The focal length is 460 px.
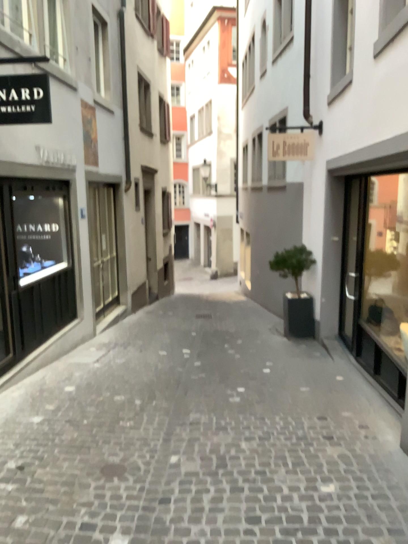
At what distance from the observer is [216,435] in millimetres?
3676

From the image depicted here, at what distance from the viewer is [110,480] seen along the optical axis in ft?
9.78

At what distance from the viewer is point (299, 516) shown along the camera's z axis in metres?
2.56

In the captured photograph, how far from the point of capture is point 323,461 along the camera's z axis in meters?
3.19

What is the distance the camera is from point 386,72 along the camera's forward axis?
12.1 ft

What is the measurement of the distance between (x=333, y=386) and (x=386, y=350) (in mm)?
670

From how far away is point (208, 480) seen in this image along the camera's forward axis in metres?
2.97

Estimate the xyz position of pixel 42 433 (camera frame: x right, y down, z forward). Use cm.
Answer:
(-129, 130, 365)

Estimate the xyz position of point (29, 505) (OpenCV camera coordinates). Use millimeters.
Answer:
(-1015, 1364, 2656)

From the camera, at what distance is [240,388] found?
4.82m

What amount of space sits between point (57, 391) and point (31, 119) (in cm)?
264

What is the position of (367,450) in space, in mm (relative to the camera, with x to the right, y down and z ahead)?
(1183, 1309, 3330)

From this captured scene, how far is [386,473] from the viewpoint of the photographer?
9.80ft

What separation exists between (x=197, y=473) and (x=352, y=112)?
3.44m

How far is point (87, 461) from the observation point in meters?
3.23

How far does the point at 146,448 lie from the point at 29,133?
2740 millimetres
